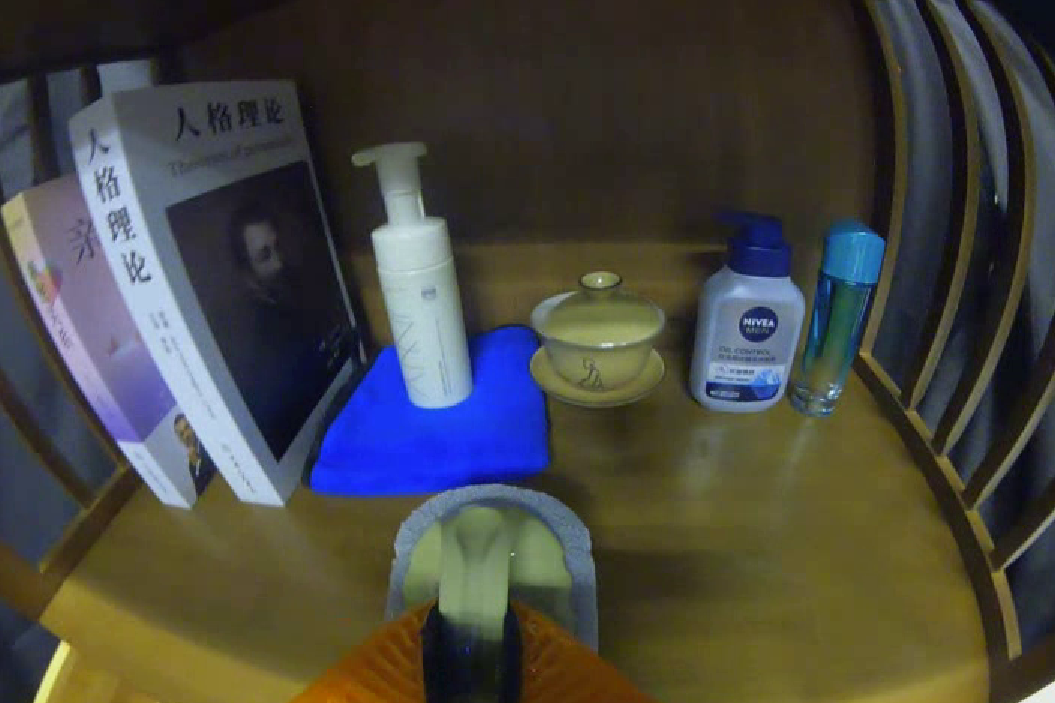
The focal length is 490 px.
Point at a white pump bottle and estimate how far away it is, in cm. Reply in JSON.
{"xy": [423, 296], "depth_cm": 26.1}
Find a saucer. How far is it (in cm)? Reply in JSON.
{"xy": [600, 399], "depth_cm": 29.2}
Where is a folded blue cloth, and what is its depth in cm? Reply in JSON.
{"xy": [471, 441], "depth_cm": 27.0}
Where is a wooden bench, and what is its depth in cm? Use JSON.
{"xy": [756, 558], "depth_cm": 20.5}
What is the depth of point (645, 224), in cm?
30.4
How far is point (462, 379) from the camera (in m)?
0.298
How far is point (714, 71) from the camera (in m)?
0.213
